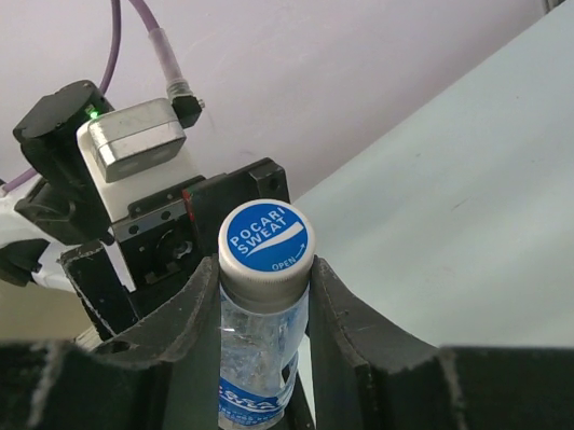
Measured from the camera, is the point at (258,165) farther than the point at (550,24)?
No
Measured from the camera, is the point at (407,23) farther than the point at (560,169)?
Yes
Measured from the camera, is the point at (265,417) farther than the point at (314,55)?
No
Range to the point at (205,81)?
0.726m
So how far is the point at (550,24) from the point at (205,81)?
0.594m
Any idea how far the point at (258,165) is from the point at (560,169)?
0.462m
